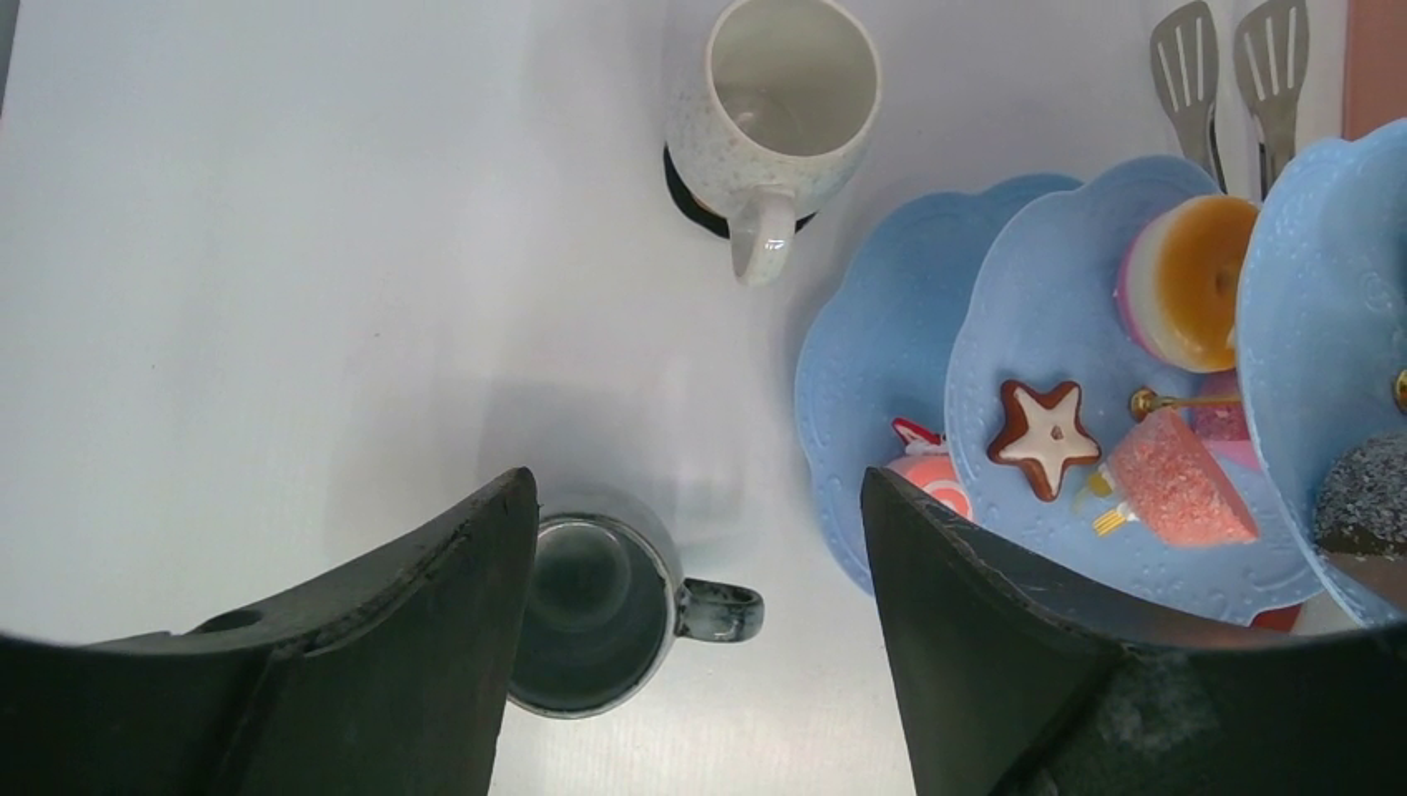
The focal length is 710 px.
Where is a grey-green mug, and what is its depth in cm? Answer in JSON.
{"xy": [581, 614], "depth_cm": 35.3}
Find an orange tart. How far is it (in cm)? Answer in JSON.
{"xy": [1187, 282], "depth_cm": 27.3}
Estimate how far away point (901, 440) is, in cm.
38.2
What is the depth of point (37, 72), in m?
0.326
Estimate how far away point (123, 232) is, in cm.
33.0
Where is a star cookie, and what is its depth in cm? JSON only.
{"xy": [1046, 436], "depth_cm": 28.4}
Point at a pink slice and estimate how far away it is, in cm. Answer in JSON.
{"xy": [1178, 481], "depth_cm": 25.0}
